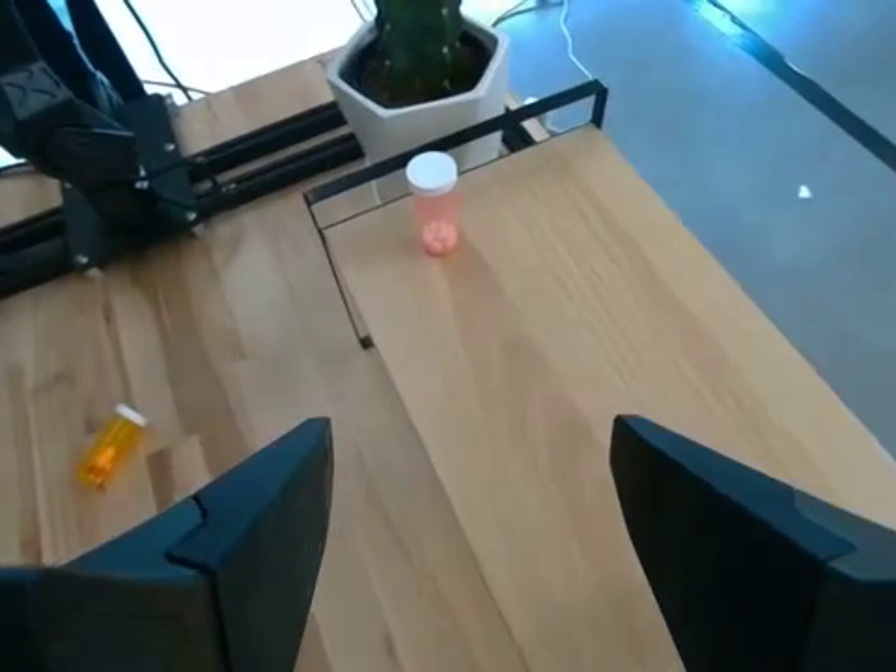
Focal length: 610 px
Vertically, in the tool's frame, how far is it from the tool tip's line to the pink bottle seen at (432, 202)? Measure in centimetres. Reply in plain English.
About 0.8 cm up.

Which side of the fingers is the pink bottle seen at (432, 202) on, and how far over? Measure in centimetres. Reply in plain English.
Maybe 0.7 cm left.

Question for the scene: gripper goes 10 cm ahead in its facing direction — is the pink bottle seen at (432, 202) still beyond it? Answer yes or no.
yes

